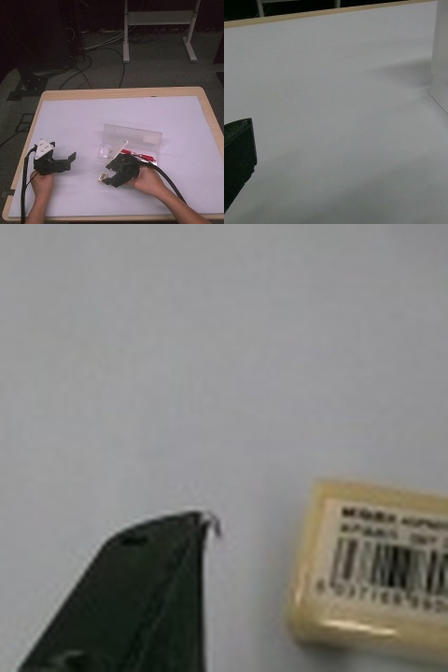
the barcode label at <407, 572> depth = 127 mm
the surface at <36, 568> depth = 151 mm
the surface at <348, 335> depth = 161 mm
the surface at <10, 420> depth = 165 mm
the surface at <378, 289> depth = 165 mm
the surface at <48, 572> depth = 151 mm
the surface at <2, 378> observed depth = 169 mm
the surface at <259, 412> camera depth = 157 mm
